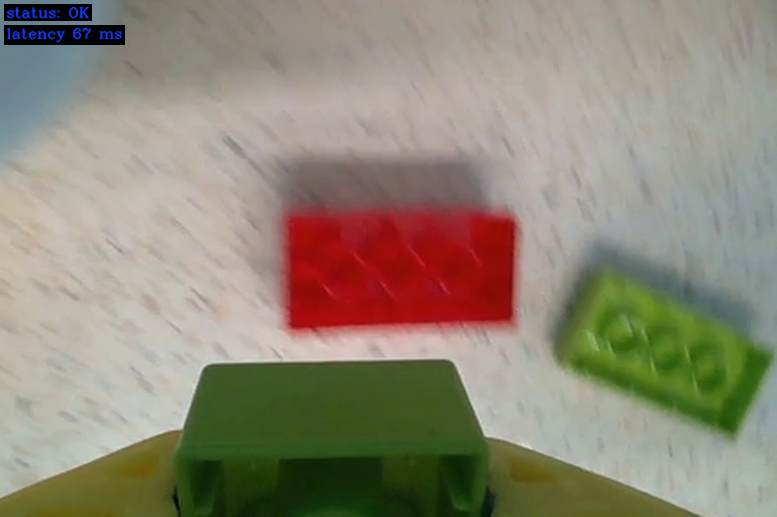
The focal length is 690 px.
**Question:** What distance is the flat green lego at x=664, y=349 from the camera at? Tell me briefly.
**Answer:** Roughly 21.0 centimeters from the viewpoint.

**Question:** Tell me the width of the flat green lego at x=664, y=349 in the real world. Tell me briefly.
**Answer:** Best guess: 3.2 centimeters.

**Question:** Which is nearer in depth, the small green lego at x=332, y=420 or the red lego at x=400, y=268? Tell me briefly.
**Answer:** The small green lego is nearer the lens.

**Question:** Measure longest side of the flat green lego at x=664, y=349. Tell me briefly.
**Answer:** About 6.5 centimeters, I think.

